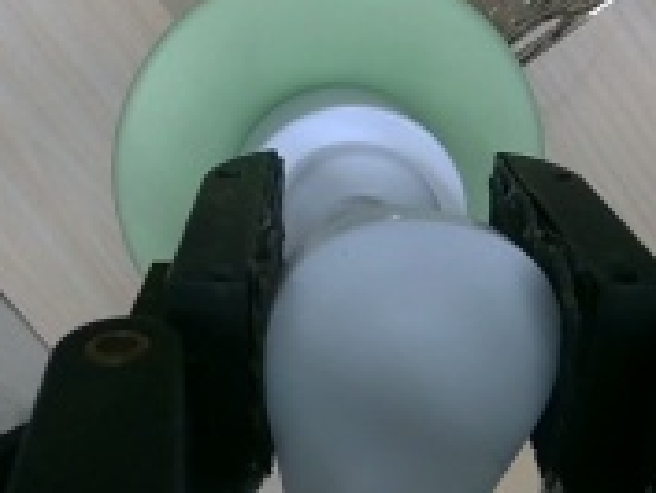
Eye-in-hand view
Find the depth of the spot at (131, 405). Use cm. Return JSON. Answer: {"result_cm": 6.6}
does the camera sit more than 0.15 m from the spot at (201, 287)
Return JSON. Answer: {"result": false}
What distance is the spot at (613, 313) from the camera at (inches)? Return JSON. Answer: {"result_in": 3.1}
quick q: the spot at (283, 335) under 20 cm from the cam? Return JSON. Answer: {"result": true}
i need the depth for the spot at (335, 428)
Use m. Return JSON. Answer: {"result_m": 0.085}
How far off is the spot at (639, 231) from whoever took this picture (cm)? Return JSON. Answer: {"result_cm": 46.2}
